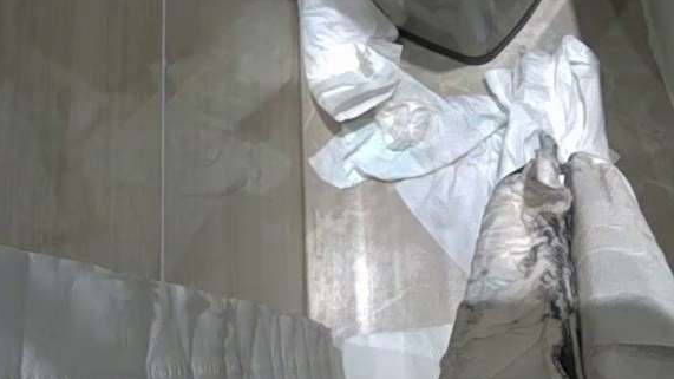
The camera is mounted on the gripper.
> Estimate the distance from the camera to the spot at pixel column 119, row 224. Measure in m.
~0.363 meters
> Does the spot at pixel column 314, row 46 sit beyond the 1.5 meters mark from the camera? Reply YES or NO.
NO
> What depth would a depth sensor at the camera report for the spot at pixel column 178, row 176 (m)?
~0.425 meters
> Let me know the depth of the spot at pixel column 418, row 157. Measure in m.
~0.671 meters
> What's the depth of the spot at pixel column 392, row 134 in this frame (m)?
~0.671 meters
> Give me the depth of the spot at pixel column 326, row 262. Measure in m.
~0.660 meters
